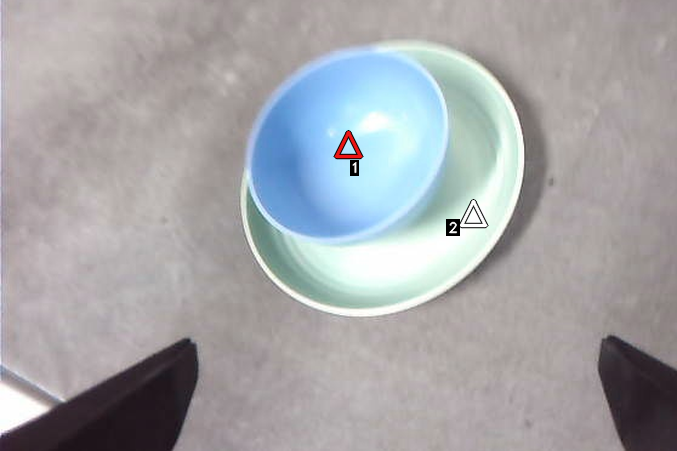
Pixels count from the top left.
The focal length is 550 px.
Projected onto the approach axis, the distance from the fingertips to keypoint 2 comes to 232 mm.
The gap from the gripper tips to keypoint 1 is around 299 mm.
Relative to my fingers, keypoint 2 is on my right.
